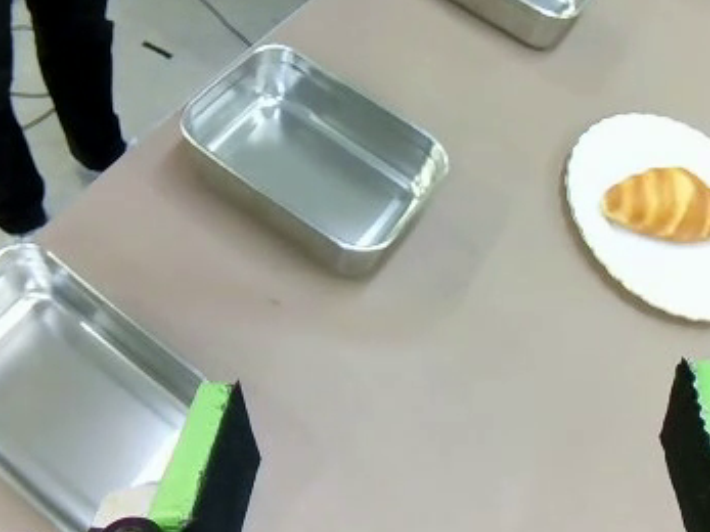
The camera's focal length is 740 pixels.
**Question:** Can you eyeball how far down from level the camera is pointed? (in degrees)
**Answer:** 59

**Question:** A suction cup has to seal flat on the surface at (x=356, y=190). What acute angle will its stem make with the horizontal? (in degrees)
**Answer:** 89

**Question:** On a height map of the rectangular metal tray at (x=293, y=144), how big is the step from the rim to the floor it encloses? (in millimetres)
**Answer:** 47

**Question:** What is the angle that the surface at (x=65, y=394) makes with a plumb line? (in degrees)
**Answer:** 89

